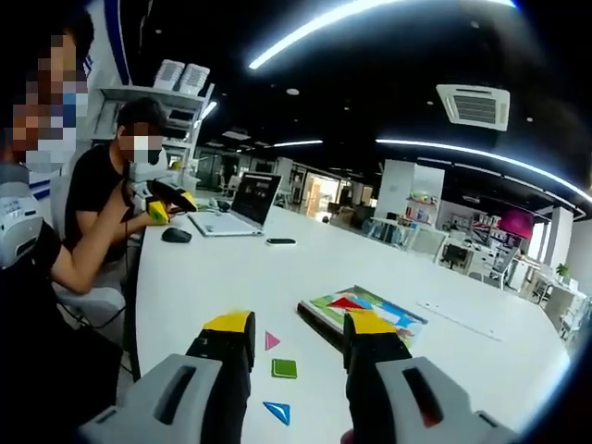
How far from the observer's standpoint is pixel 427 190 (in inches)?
132.13

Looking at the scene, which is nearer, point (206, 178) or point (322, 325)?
point (322, 325)

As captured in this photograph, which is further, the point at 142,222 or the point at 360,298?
the point at 142,222

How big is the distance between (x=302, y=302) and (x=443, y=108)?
3159 mm

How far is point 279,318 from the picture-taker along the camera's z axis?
30.8cm

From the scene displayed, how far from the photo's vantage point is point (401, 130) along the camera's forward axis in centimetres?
318.0

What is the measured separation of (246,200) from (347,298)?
70.5 centimetres

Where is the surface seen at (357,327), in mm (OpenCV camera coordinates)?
(29, 51, 83)

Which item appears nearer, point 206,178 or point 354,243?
point 354,243

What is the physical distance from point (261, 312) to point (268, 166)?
5.39 metres

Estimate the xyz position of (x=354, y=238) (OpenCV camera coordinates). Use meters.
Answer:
(0.344, 0.092, 1.162)

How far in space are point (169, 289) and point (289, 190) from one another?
5.28 meters

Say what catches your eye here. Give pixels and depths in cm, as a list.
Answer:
- green square (284,368): 19.9 cm
- laptop (231,211): 100.3 cm

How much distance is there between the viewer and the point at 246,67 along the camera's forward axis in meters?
2.29

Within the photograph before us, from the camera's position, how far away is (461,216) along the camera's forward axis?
4088mm

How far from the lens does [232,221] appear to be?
2.858ft

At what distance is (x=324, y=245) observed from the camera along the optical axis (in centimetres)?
84.9

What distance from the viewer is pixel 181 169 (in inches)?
81.27
